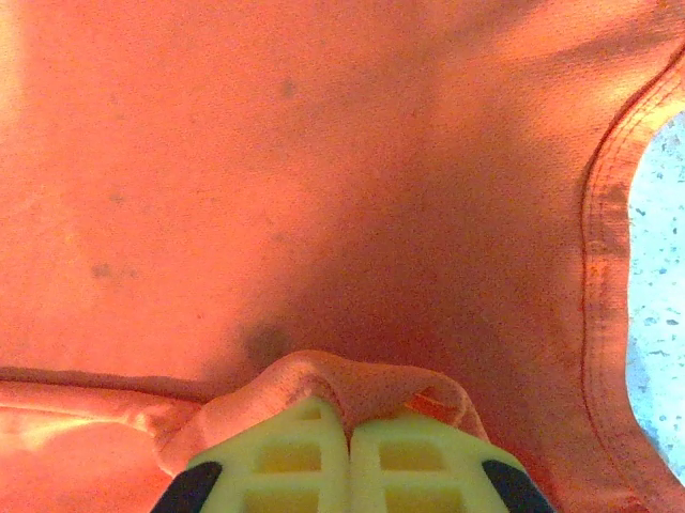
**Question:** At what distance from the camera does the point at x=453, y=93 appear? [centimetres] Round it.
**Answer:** 14 cm.

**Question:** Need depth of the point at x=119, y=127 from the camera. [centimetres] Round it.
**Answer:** 18 cm.

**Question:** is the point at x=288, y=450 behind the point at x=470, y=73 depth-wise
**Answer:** No.

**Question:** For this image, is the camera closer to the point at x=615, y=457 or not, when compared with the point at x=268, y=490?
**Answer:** No.

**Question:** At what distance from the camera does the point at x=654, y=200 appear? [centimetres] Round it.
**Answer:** 13 cm.

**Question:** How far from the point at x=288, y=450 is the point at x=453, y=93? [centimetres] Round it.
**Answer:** 12 cm.

